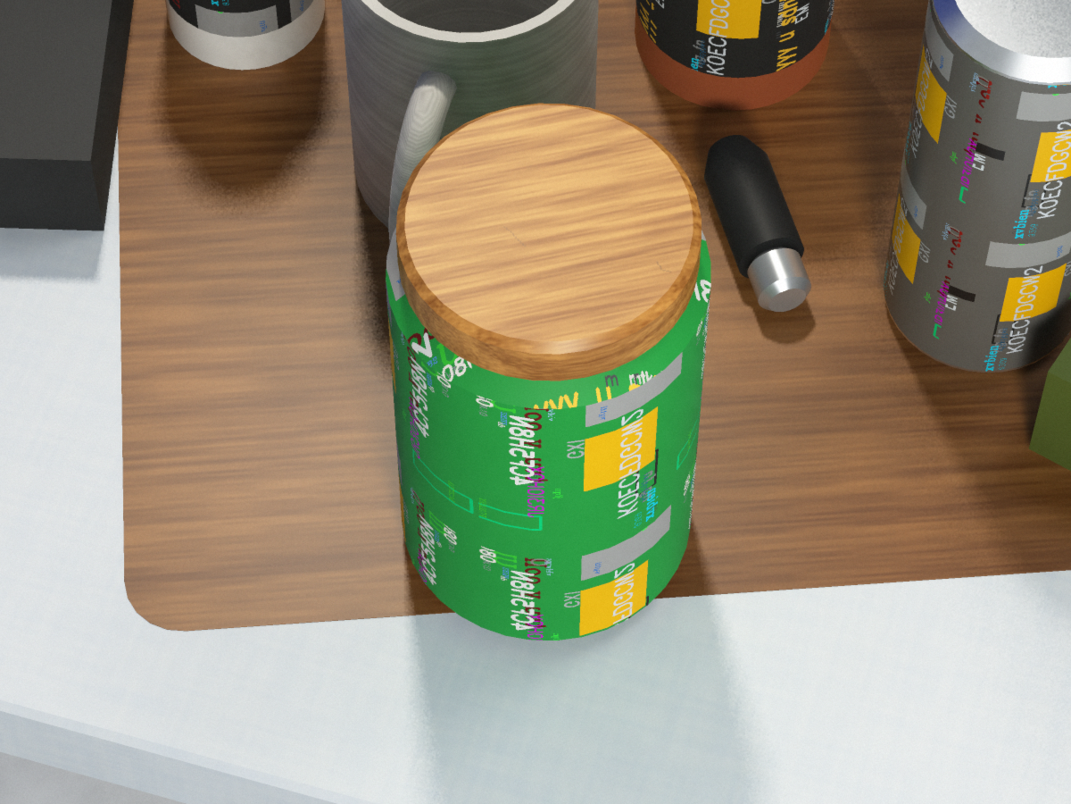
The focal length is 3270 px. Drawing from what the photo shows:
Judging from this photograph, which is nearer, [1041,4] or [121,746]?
[1041,4]

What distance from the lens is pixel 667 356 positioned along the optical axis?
73.7 centimetres

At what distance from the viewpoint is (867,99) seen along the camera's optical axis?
0.923 metres

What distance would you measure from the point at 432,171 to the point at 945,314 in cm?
17.4

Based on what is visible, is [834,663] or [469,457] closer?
[469,457]

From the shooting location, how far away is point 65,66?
0.888m

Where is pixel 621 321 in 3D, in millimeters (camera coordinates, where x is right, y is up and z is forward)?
(19, 18, 720)

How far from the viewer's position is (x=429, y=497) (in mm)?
791

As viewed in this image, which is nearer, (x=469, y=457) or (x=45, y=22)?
(x=469, y=457)

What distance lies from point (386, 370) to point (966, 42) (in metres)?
0.193

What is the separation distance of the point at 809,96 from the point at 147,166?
0.187 m

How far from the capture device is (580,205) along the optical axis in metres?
0.736

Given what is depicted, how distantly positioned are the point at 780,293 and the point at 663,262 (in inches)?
5.85

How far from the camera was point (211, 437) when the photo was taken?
864 millimetres

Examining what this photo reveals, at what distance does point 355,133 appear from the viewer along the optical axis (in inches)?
34.81

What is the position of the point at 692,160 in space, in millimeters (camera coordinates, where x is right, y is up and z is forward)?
(44, 67, 912)

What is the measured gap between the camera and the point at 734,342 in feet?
2.887

